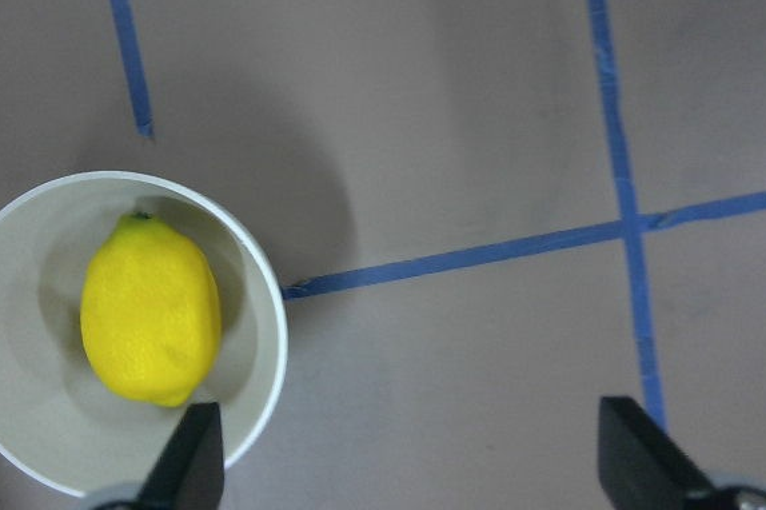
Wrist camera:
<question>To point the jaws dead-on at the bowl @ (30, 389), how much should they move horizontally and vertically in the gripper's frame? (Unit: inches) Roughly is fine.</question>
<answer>Left 7 inches and down 2 inches.</answer>
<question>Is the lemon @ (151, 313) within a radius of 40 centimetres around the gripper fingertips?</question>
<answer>Yes.</answer>
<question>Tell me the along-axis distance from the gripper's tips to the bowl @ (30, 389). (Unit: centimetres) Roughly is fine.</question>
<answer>About 14 centimetres.</answer>
